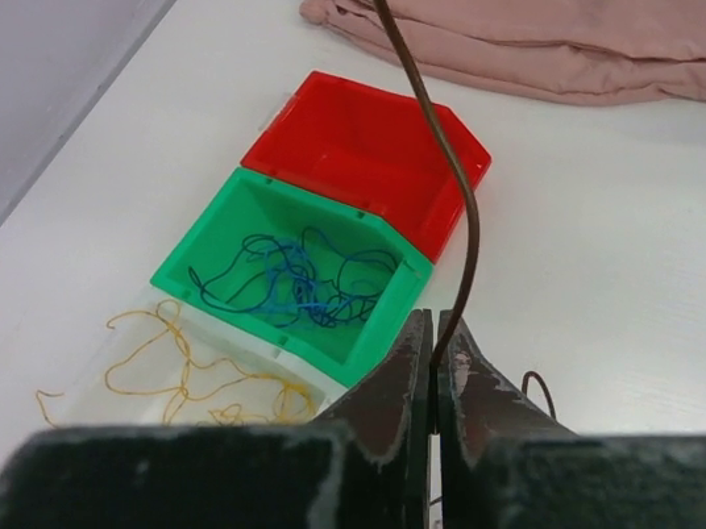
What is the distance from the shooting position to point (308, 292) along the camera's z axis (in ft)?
1.67

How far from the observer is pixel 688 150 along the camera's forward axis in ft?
1.61

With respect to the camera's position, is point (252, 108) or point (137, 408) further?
point (252, 108)

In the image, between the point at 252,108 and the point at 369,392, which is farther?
the point at 252,108

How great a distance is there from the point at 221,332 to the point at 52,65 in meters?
0.43

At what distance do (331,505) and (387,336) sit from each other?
1.346 ft

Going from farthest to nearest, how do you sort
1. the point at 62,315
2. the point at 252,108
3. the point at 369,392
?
the point at 252,108
the point at 62,315
the point at 369,392

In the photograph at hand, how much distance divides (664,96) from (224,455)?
608 millimetres

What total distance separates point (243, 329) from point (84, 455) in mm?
393

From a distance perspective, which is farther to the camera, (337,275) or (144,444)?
(337,275)

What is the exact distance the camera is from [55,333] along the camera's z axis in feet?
1.83

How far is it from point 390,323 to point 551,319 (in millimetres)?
132

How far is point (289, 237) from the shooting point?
0.53 m

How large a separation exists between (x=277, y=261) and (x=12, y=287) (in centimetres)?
26.4

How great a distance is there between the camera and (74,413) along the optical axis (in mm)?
429

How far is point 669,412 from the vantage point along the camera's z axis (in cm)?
39.3

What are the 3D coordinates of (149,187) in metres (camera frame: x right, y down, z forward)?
(-0.205, -0.080, 0.620)

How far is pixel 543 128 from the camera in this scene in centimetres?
54.0

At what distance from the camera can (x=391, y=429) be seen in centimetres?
7.5

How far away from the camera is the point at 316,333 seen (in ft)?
1.59

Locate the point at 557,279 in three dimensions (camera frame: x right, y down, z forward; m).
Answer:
(0.173, 0.013, 0.463)

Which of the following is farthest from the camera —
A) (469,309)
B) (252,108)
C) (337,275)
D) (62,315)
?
(252,108)

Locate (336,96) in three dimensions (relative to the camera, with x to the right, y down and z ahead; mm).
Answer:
(-14, -159, 544)
